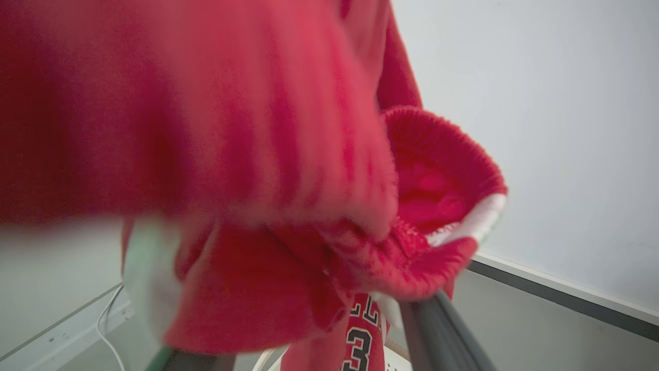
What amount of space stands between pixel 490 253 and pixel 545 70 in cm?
42.6

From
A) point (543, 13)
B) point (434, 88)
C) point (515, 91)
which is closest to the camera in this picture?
point (543, 13)

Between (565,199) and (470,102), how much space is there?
0.895 feet

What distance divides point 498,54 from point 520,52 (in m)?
0.04

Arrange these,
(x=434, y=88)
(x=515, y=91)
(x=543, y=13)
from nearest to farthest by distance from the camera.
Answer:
(x=543, y=13), (x=515, y=91), (x=434, y=88)

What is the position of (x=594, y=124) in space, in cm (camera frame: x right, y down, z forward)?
(45.4, -13.8, 40.7)

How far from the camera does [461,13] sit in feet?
1.49

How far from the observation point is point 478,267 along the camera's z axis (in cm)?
67.1

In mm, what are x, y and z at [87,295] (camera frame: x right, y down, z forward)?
(-548, 206, 555)

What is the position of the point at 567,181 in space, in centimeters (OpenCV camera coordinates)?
(46.3, -4.7, 47.0)

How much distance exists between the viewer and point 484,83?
0.49 meters

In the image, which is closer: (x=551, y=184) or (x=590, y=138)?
(x=590, y=138)

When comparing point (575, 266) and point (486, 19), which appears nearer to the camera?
point (486, 19)

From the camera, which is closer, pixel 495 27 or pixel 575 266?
pixel 495 27

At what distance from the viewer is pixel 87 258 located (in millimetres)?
555

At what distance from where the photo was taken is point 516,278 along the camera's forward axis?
2.049ft

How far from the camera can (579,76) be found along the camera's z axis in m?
0.39

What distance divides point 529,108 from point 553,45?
0.347 ft

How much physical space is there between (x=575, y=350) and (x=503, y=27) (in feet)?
2.05

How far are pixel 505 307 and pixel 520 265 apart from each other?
0.387 ft

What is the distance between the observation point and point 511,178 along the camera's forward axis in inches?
21.03

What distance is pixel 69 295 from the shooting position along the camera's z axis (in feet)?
1.70

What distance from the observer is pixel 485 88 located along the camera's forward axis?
488mm
